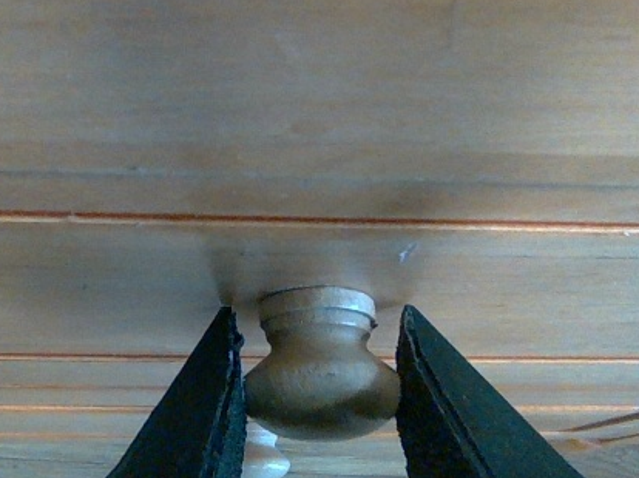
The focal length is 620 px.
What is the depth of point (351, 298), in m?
0.09
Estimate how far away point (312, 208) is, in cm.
6.7
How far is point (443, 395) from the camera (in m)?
0.07
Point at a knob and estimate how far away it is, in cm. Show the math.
Position in the image: (320, 387)
Endpoints: (322, 287), (322, 438)
Span in the image = 438 − 287 = 151 px
True span ≈ 2.2 cm
Depth = focal length × true span ÷ span in the image = 620 × 2.2 ÷ 151 = 9.0 cm
